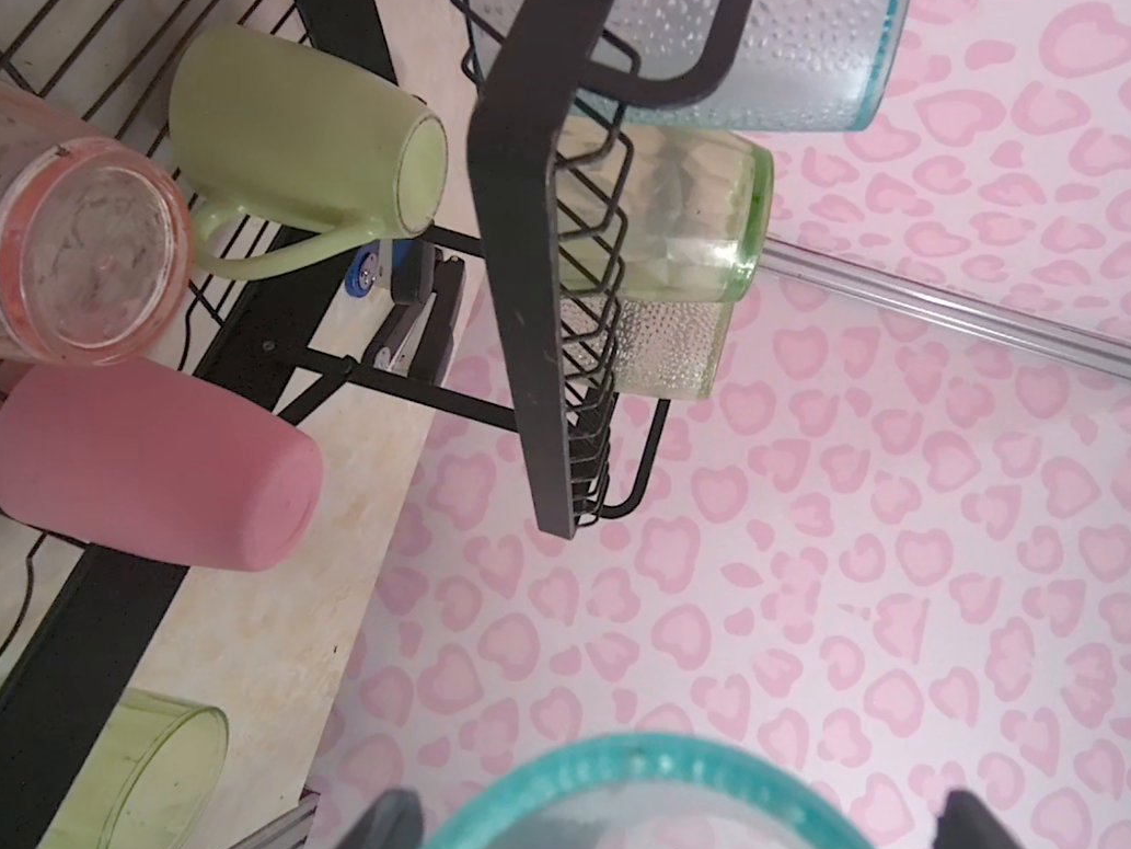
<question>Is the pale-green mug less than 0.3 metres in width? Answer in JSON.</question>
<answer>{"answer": true}</answer>
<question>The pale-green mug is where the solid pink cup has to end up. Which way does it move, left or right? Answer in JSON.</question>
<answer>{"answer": "right"}</answer>
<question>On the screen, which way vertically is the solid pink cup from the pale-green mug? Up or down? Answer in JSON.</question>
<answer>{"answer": "down"}</answer>
